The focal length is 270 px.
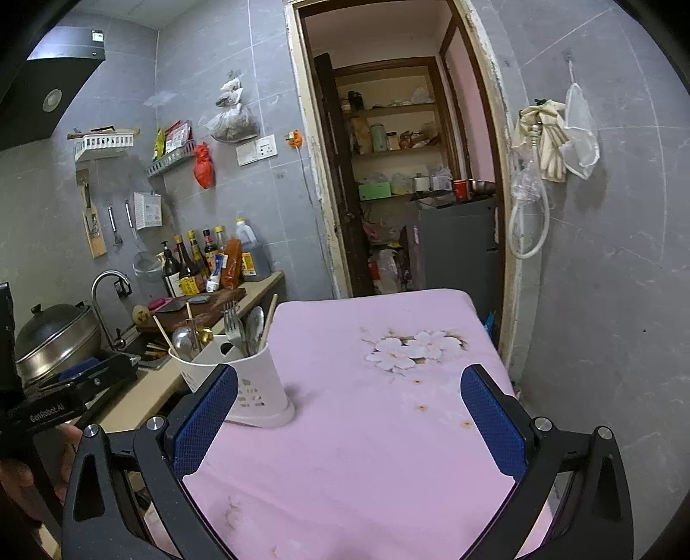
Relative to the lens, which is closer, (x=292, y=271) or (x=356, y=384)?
(x=356, y=384)

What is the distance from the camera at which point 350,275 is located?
1108mm

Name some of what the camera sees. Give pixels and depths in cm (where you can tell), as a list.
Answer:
- caddy (255, 401): 33.1 cm
- doorway (410, 194)

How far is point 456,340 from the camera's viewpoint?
18.14 inches

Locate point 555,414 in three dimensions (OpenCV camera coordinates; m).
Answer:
(0.804, 0.476, 0.697)

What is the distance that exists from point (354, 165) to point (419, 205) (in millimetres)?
975

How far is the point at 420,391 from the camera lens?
0.363 m

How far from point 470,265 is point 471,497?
4.176 feet

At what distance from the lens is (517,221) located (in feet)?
2.676

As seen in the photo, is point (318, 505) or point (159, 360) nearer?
point (318, 505)

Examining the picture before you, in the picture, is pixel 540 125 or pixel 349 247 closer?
pixel 540 125

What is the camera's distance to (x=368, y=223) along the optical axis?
2082mm

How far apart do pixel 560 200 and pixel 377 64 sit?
6.113ft

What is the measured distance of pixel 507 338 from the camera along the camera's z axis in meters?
1.047

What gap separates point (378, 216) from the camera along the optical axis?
2.156 meters

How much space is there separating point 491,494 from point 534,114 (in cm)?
94.0

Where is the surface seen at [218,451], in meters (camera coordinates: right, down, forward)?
(-0.186, 0.233, 0.301)

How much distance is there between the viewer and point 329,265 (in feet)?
3.400
